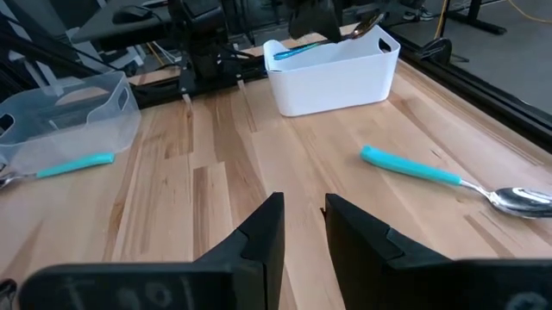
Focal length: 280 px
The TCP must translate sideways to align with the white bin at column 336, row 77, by 68 millimetres right.
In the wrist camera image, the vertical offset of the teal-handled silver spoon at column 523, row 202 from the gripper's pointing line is 77 millimetres down.
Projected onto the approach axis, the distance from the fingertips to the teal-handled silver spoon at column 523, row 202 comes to 130 millimetres.
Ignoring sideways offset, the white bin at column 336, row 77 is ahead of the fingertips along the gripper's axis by 318 millimetres.
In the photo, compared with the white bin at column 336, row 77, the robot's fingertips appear lower.
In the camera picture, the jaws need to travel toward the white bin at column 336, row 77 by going up.
